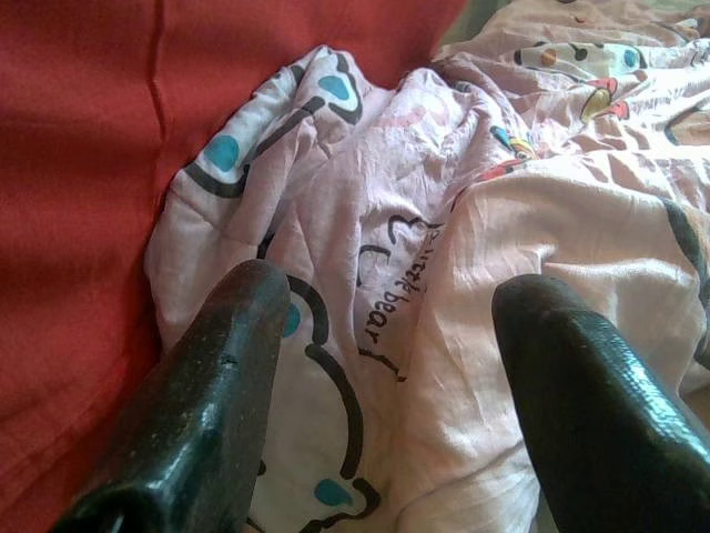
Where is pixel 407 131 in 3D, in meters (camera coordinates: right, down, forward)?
(0.042, -0.105, 0.350)

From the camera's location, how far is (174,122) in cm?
23.2

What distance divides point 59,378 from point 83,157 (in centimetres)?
12.5

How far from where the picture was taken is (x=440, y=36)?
2.124 ft

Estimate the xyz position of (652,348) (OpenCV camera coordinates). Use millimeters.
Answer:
(167, 47, 246)

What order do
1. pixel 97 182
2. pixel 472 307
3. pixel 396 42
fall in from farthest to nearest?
pixel 396 42, pixel 472 307, pixel 97 182

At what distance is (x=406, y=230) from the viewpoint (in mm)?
326

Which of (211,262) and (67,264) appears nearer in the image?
(67,264)

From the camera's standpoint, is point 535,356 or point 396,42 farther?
point 396,42

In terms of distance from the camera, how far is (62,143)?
0.167 metres

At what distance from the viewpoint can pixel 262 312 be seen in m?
0.082

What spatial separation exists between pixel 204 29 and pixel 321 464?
26.6cm

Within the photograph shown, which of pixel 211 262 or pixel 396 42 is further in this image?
pixel 396 42

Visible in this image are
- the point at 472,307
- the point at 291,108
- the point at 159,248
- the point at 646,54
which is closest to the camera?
the point at 472,307

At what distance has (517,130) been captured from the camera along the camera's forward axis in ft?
1.515

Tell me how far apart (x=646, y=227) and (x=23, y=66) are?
0.966 ft

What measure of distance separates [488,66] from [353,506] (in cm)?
63.0

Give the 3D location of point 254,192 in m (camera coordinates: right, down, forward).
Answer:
(-0.067, -0.048, 0.297)

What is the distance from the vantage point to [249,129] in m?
0.305

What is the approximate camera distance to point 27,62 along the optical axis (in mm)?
138

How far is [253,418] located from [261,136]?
26.5cm

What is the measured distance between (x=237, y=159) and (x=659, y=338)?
0.278 m

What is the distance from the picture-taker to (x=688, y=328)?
24.7cm
